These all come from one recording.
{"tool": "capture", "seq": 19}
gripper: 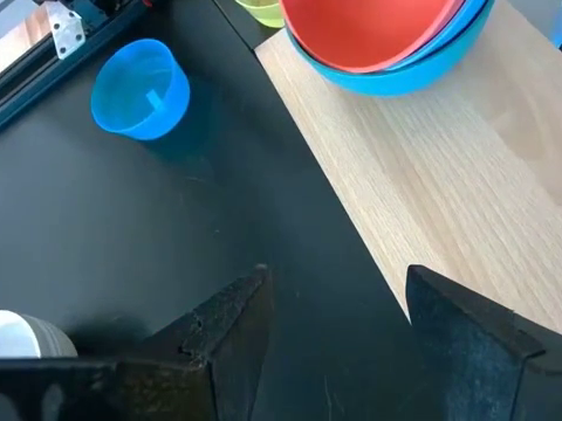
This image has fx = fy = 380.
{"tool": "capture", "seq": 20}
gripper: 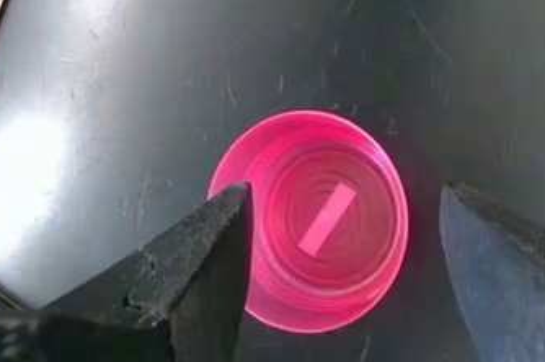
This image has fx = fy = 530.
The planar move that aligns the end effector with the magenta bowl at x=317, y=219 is 0.0 cm to the left and 11.8 cm down.
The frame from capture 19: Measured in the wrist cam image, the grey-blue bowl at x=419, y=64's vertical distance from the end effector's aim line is 6.4 cm up.
